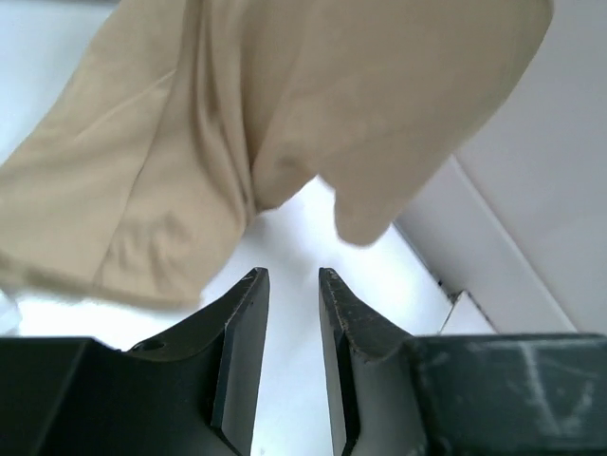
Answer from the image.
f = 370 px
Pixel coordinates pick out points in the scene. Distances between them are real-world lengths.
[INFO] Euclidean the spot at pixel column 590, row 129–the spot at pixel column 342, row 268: 41.1 centimeters
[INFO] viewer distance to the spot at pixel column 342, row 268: 57.3 centimeters
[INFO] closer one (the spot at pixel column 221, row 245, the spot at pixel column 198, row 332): the spot at pixel column 198, row 332
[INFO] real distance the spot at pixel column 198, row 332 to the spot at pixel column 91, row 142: 41.0 centimeters
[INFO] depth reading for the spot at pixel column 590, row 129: 53.2 centimeters
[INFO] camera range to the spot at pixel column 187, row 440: 6.0 centimeters
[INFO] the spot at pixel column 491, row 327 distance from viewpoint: 73.6 centimeters
